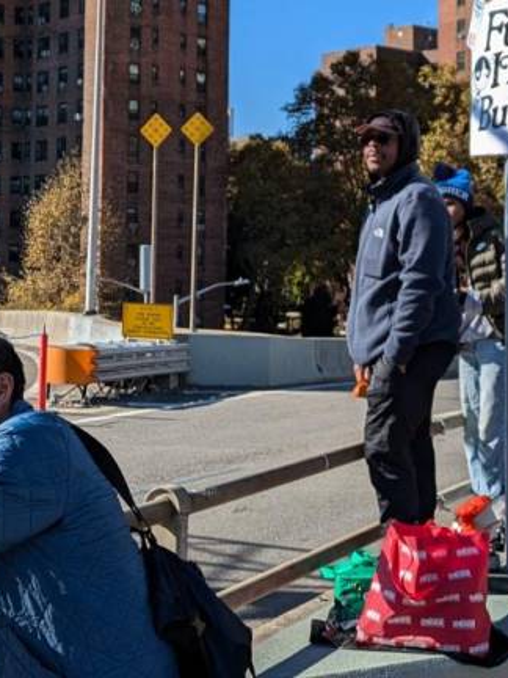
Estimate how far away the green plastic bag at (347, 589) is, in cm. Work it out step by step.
Edges: (329, 563), (356, 619)
Actual span ~ 19.9 cm
Apparent span = sqrt((356 - 329)**2 + (619 - 563)**2) = 62 px
Focal length ~ 1180 px
Depth = focal length * actual span / apparent span = 1180 * 19.9 / 62 = 378.7 cm
